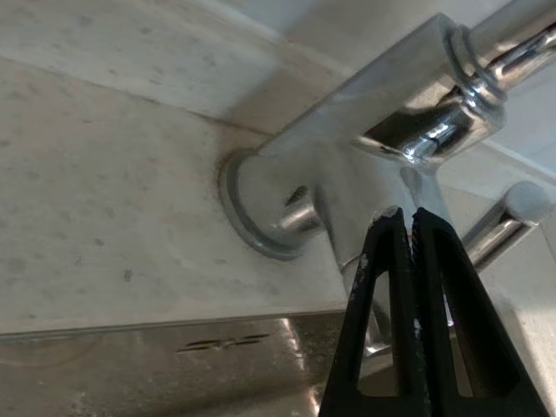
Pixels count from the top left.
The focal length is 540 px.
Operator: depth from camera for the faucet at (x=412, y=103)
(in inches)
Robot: Approximately 6.4 in.
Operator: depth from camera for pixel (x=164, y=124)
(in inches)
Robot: Approximately 9.0 in.
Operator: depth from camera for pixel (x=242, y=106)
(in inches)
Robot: Approximately 9.8 in.
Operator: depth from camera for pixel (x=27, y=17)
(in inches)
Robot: Approximately 7.3 in.
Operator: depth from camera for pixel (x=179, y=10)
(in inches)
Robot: Approximately 8.1 in.
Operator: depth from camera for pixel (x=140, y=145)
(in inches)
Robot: Approximately 8.5 in.
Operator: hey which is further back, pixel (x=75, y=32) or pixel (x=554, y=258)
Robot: Pixel (x=554, y=258).
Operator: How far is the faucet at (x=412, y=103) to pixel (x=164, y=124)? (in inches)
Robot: Approximately 4.2 in.
